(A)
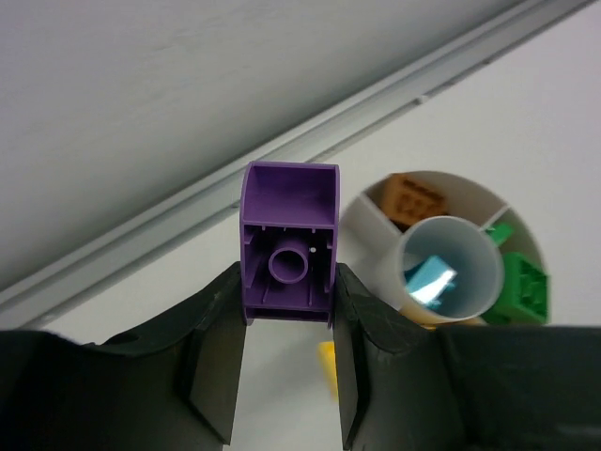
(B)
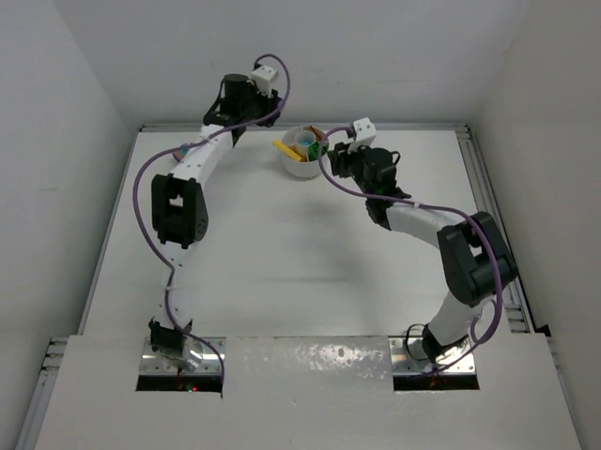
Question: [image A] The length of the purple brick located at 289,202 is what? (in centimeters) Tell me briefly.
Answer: Roughly 5.7 cm.

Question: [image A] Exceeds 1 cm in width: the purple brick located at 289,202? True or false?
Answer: true

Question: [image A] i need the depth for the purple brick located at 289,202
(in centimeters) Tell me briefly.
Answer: Depth: 13.6 cm.

